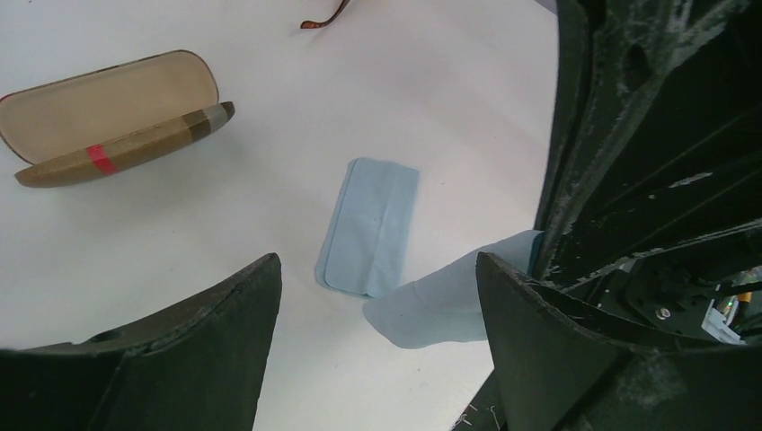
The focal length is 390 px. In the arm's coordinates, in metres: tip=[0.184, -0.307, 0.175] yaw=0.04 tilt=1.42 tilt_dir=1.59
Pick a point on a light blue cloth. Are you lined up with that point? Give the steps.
Light blue cloth: at (360, 260)
Going straight down, the gripper lands at: (339, 352)
Error right in the picture ~ 0.014 m
Error up in the picture ~ 0.075 m
Picture right, in the arm's axes = (cos(yaw), sin(yaw)) = (cos(0.04), sin(0.04)) = (0.999, 0.040)
Picture up, in the arm's axes = (-sin(yaw), cos(yaw)) = (-0.040, 0.999)
Move = error right * picture right + error up * picture up = 0.014 * (0.999, 0.040) + 0.075 * (-0.040, 0.999) = (0.011, 0.075) m
Goal = tip + move = (0.184, -0.307) + (0.011, 0.075) = (0.195, -0.232) m
Length of the move = sqrt(0.011**2 + 0.075**2) = 0.076 m
Lined up (within 0.02 m)? 0.076 >= 0.02, so no
